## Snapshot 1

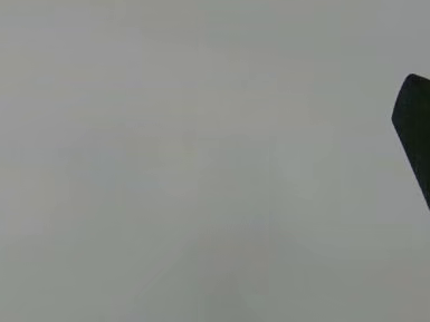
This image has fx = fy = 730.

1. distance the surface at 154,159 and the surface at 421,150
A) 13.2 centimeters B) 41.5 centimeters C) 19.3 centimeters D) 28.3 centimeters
C) 19.3 centimeters
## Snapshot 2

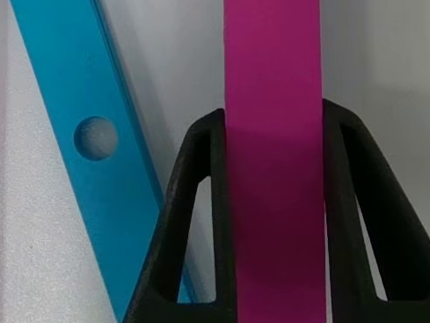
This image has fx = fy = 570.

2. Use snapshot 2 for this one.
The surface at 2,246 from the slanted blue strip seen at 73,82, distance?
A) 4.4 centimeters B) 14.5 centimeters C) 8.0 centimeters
A) 4.4 centimeters
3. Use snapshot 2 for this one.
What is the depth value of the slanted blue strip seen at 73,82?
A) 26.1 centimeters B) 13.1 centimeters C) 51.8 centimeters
B) 13.1 centimeters
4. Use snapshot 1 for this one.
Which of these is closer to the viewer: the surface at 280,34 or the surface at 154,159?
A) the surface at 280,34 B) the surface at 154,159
B) the surface at 154,159
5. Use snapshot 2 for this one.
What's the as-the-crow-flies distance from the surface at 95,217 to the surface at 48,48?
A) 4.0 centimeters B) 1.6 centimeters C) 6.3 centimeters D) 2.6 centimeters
A) 4.0 centimeters
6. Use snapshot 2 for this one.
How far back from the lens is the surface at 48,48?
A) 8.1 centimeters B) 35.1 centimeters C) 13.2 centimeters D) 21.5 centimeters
C) 13.2 centimeters
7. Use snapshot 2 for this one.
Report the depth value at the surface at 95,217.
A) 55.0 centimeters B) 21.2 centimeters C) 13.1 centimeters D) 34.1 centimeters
C) 13.1 centimeters
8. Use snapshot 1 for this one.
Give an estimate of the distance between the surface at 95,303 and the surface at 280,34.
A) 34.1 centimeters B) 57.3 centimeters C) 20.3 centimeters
C) 20.3 centimeters
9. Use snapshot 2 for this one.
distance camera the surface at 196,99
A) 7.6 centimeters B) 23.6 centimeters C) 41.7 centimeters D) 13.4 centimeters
D) 13.4 centimeters
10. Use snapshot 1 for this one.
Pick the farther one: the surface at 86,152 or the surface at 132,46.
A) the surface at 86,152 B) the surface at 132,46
B) the surface at 132,46
